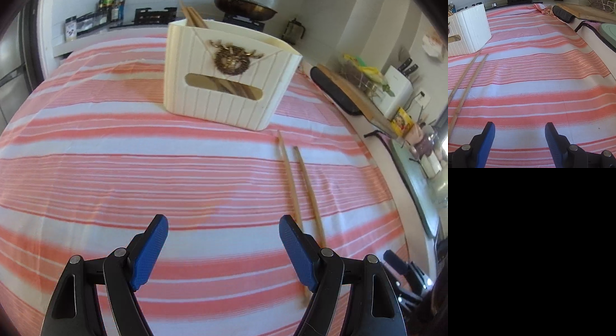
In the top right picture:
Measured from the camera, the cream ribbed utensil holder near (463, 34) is 9.7 inches away.
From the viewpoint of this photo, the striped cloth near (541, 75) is 8.0 inches away.
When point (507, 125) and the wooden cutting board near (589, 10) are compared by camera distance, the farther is the wooden cutting board near (589, 10).
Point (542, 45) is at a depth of 10.9 inches.
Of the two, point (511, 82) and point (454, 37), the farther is point (454, 37).
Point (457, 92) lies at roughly 7.3 inches from the camera.
